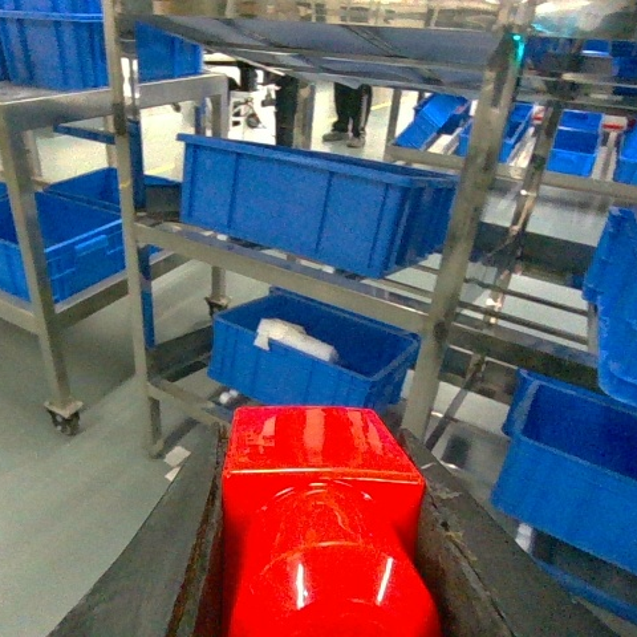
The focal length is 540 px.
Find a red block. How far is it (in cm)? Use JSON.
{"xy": [321, 532], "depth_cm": 6.9}
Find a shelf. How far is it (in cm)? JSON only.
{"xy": [461, 226], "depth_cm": 73.9}
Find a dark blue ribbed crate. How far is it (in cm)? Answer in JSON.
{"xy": [308, 199], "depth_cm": 93.1}
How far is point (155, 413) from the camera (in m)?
1.39
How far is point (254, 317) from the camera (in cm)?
143.0
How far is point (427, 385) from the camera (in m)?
0.88
